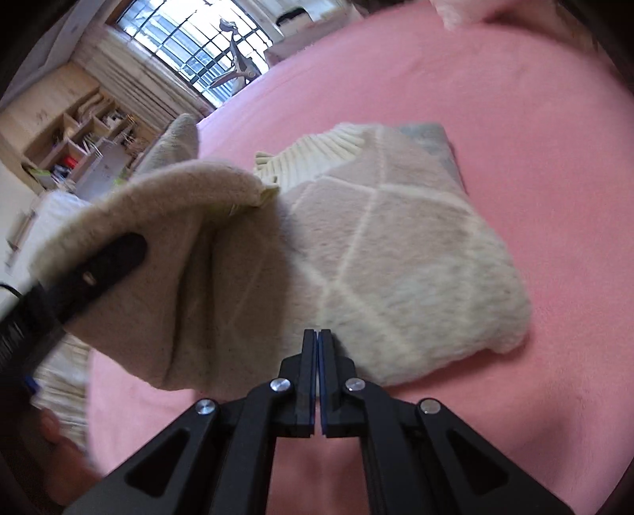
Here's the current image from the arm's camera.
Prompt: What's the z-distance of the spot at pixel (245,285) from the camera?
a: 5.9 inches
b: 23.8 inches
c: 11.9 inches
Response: a

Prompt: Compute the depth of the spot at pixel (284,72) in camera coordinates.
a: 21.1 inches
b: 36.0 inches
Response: a

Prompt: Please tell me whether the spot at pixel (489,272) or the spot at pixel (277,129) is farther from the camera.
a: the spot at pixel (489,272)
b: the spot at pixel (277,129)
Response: b

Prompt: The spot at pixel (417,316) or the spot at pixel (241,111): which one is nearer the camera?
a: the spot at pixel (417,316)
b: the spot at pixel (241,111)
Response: a

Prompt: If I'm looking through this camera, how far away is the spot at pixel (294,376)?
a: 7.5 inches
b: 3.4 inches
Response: b

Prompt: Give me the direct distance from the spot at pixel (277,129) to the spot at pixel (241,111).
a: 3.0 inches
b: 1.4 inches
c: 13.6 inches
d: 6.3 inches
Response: c

